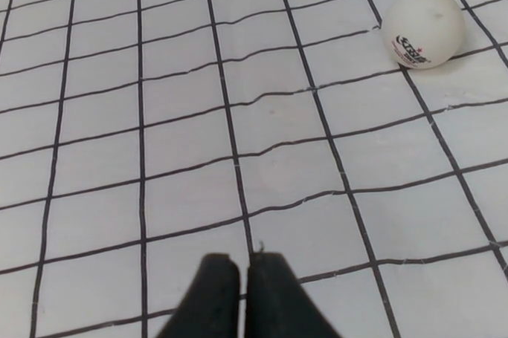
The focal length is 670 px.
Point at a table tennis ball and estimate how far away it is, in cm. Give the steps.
Location: (421, 27)
Opposite edges: (387, 44), (461, 12)
Size in pixels = √((461 − 387)² + (44 − 12)²) = 81 px
True size ≈ 3.7 cm
Distance = focal length × true size / size in pixels = 670 × 3.7 / 81 = 30.6 cm
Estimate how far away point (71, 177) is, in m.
0.332
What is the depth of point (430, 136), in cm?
30.9
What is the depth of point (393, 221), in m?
0.278
